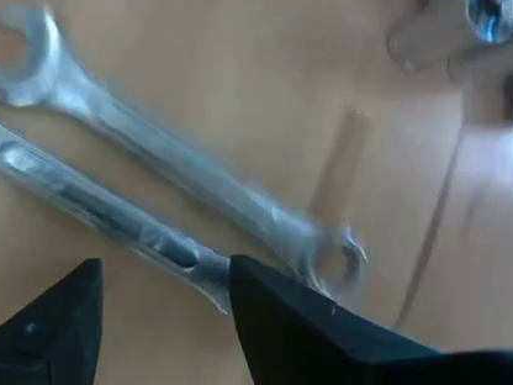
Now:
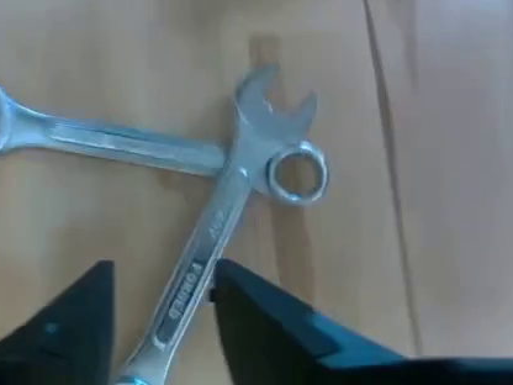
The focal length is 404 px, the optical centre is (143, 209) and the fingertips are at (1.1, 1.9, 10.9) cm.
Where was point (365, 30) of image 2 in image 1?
[446, 164]
